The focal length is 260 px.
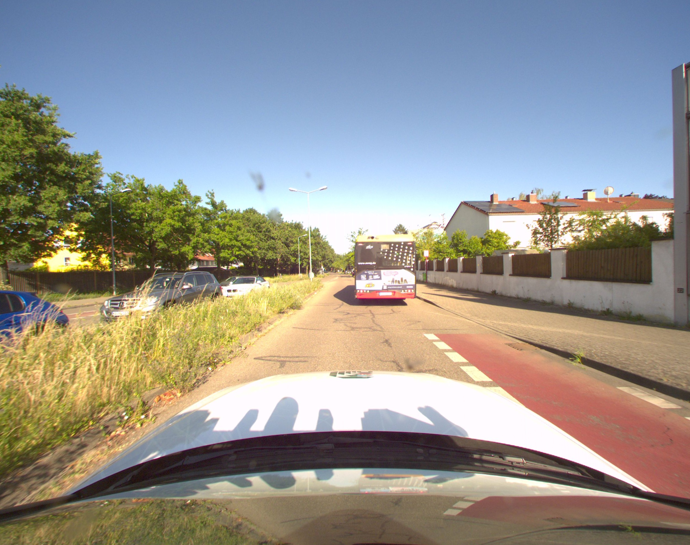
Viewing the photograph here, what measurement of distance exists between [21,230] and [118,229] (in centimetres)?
678

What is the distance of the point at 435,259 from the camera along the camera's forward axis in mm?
22320

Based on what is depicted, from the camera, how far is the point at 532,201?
2639 centimetres

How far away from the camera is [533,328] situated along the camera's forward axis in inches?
253

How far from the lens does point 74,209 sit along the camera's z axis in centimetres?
1643

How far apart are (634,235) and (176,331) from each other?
32.9ft

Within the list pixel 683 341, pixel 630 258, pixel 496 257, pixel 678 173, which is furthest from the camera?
pixel 496 257

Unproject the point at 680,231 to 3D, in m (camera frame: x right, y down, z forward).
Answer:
(7.27, -0.87, 5.64)

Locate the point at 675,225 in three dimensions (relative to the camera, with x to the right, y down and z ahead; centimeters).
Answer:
(727, -102, 573)

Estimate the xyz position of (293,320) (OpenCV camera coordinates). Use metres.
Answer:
(-1.63, 1.48, 8.32)

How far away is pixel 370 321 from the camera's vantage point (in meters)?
7.95

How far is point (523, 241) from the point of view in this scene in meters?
22.9

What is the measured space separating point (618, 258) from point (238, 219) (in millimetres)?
42320

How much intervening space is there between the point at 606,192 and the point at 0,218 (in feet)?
152

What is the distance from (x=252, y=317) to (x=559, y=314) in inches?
339

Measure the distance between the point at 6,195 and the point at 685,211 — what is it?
84.9 feet

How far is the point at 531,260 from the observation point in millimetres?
10633

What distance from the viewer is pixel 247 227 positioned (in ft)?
151

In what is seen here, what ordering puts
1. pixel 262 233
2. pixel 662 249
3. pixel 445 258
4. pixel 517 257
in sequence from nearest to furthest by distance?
pixel 662 249
pixel 517 257
pixel 445 258
pixel 262 233

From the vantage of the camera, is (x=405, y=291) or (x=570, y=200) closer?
(x=405, y=291)

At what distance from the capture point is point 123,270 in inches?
1089

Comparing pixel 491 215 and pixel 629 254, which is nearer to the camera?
pixel 629 254

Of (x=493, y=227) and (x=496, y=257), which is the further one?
(x=493, y=227)
